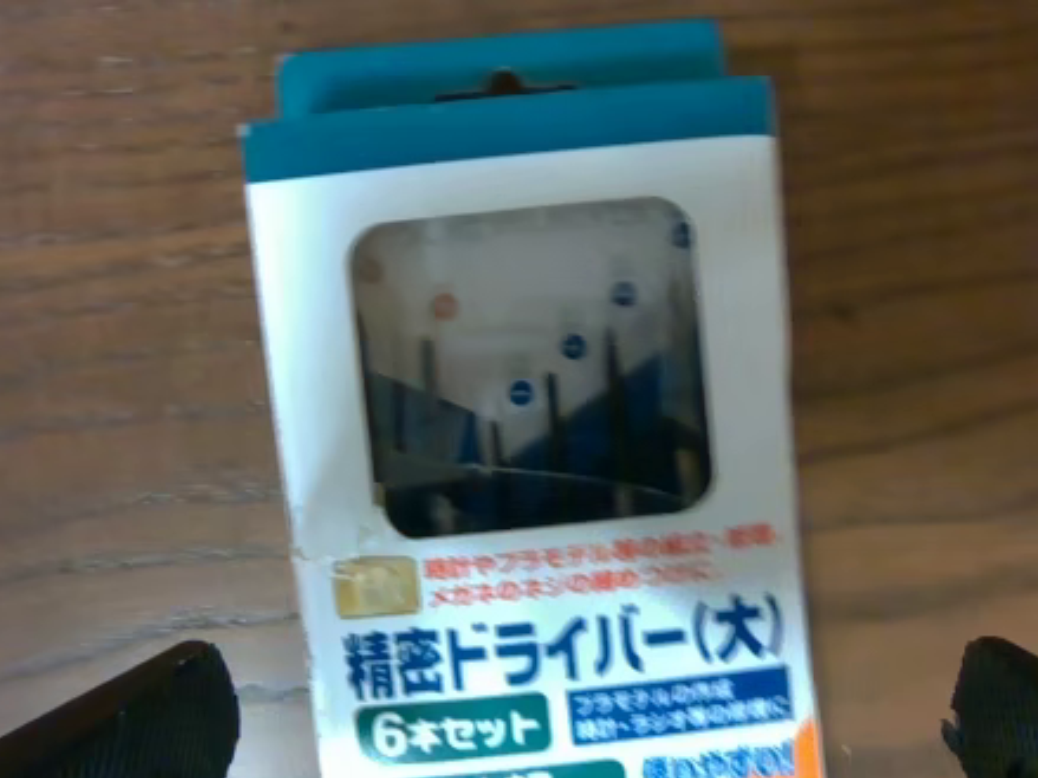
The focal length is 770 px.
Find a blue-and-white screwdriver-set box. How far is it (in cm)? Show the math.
Position in the image: (516, 187)
Endpoints: (282, 471), (791, 431)
Span in the image = √((791 − 282)² + (471 − 431)²) = 511 px
Actual span ≈ 7.3 cm
Distance = focal length × actual span ÷ span in the image = 770 × 7.3 ÷ 511 = 11.0 cm
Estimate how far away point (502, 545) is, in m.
0.109
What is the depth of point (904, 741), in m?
0.138
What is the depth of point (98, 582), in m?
0.131
